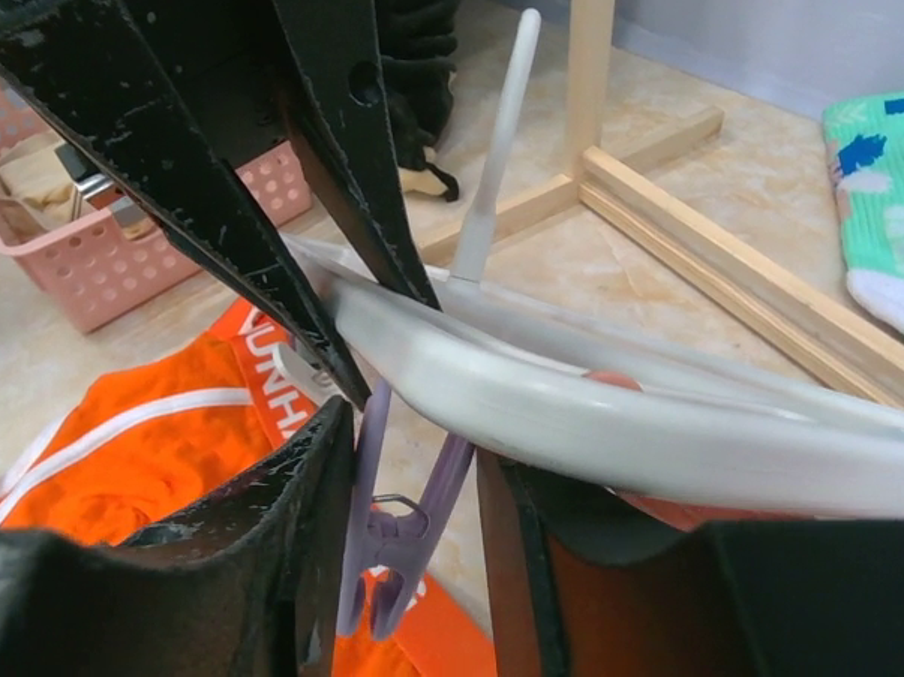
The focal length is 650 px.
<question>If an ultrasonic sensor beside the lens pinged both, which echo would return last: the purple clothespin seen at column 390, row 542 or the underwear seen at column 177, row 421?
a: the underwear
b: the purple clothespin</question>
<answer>a</answer>
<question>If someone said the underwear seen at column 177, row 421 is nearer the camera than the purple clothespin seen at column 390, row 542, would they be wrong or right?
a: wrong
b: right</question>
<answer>a</answer>
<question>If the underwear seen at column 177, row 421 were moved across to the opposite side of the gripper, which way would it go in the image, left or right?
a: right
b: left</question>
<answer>a</answer>
